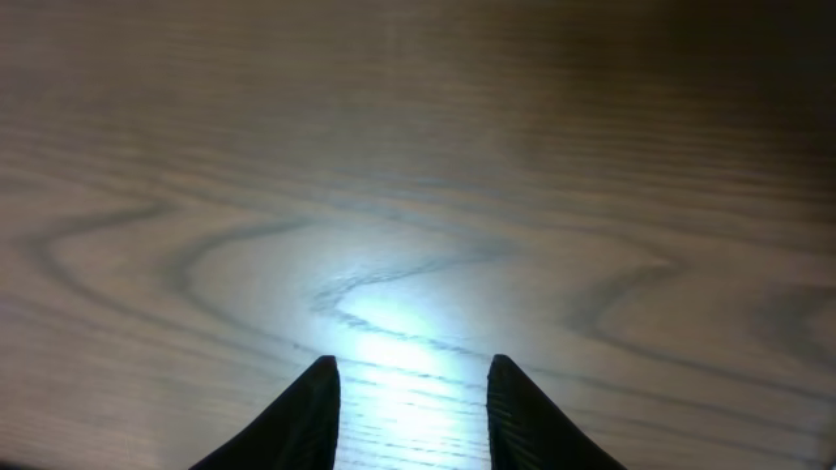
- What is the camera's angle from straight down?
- 12 degrees
